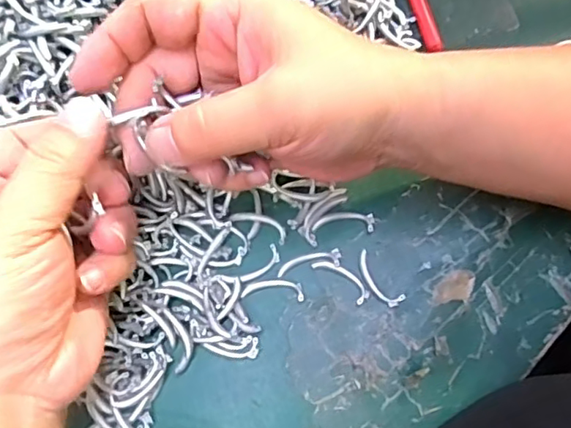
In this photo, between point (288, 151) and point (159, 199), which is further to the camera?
point (159, 199)

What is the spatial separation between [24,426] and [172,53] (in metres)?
0.142

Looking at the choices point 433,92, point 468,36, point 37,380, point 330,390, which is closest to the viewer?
point 37,380

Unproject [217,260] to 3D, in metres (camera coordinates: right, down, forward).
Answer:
(-0.031, 0.022, 0.268)

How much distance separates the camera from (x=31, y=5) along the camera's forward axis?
10.51 inches

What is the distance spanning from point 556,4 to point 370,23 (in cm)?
10.6

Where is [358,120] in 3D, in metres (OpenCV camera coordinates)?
(0.026, -0.033, 0.204)

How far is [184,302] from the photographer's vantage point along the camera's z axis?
26.4 centimetres

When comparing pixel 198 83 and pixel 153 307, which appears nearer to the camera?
pixel 198 83

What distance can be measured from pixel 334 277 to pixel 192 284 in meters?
0.066

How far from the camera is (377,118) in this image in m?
0.207

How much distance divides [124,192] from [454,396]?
166 millimetres

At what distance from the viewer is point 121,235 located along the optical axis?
218mm

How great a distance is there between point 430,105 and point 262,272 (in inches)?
4.27

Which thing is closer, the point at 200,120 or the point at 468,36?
the point at 200,120

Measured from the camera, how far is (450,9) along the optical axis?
0.314 meters

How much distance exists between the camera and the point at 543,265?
10.55 inches

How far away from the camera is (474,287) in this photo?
0.866 ft

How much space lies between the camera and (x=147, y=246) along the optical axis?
27.1 centimetres

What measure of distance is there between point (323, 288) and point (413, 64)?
10.9 centimetres

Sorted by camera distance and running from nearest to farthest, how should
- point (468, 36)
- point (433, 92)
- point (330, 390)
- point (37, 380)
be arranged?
point (37, 380) → point (433, 92) → point (330, 390) → point (468, 36)

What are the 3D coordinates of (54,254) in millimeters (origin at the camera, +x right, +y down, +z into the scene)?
(-76, 13, 192)

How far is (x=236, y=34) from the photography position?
0.210 meters
